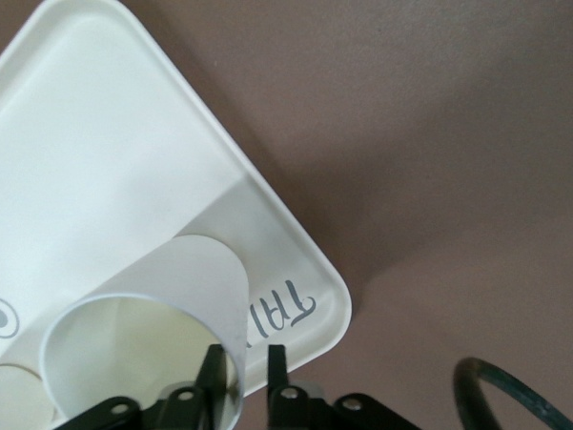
What's the horizontal offset of the cup at column 135, row 338 from the tool tip in this view? No need to be exact. Answer: left by 0.06 m
tcp to the cup at column 135, row 338 along the approach axis, how far
No need to be exact. Answer: 0.02 m
